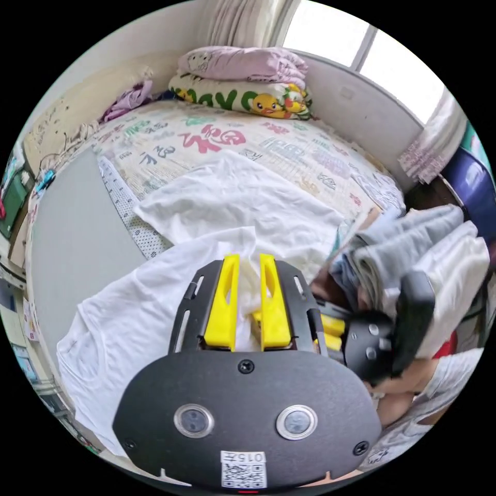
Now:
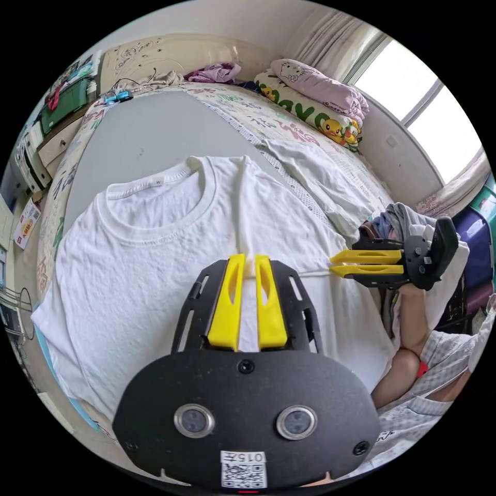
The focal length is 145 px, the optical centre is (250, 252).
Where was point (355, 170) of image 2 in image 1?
[308, 150]
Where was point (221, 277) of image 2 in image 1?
moved
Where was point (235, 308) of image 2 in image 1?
moved
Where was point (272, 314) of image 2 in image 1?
moved
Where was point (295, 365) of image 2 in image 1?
on the gripper
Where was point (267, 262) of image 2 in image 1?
moved
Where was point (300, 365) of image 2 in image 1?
on the gripper
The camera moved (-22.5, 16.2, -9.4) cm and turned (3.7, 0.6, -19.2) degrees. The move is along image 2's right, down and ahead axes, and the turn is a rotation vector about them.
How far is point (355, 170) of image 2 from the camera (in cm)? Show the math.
Same point in image 1: (308, 150)
Lens distortion: too large to triangulate
Depth: about 58.2 cm
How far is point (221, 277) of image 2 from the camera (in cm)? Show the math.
Same point in image 1: it moved, so can't triangulate
Depth: about 9.5 cm
